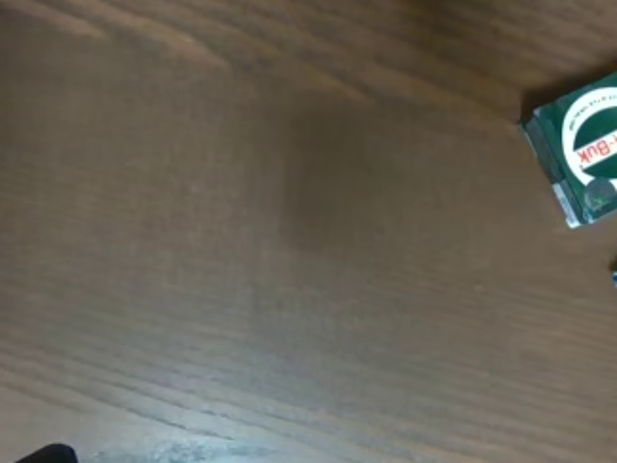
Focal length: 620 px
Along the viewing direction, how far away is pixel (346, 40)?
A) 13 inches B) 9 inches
A
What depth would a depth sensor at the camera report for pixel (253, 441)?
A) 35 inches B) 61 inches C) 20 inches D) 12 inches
D
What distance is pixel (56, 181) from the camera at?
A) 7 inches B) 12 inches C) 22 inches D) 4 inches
B
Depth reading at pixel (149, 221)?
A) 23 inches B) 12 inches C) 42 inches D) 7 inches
B
